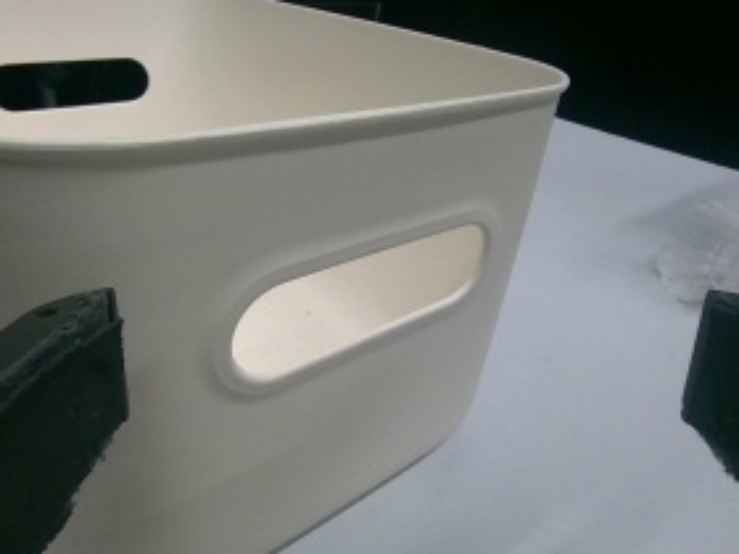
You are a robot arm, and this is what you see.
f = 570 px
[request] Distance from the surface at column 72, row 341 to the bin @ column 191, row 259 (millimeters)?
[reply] ~43 mm
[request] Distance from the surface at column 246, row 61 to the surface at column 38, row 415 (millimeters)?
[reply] ~287 mm
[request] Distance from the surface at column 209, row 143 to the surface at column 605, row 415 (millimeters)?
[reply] ~231 mm
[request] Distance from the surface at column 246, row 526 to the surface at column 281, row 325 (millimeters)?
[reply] ~137 mm
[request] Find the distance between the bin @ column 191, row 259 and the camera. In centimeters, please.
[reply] ~11.4 cm
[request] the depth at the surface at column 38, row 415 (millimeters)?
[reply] ~65 mm
